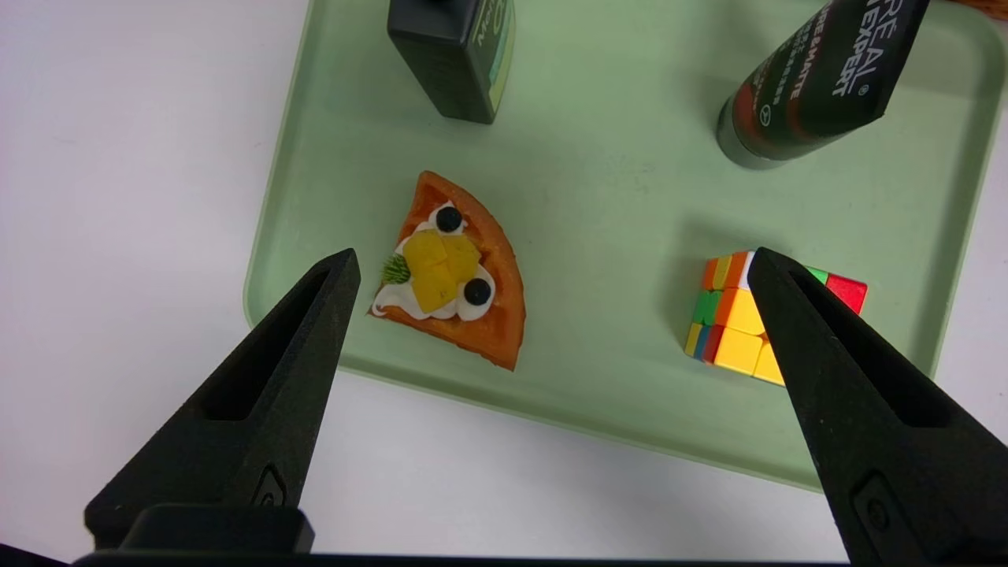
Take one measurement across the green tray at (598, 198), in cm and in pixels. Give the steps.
Physical span: about 38.5 cm
Edge pixels: (288, 95), (960, 267)
Apparent span = sqrt((960 - 288)^2 + (267 - 95)^2) = 694 px
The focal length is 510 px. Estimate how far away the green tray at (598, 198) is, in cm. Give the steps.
Distance = focal length * physical span / apparent span = 510 * 38.5 / 694 = 28.3 cm
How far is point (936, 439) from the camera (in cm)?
6.9
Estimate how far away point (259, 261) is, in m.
0.307
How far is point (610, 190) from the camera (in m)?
0.291
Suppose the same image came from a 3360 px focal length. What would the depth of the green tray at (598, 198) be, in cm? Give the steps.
Distance = focal length * physical span / apparent span = 3360 * 38.5 / 694 = 186.4 cm
